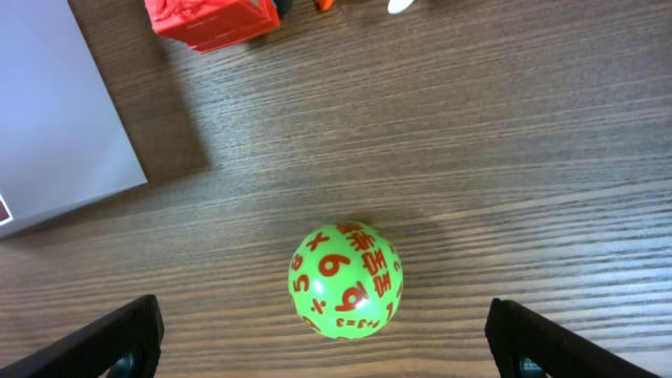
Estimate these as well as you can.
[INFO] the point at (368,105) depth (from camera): 205 millimetres
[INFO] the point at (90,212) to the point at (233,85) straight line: 160 millimetres
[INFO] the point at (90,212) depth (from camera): 266 millimetres
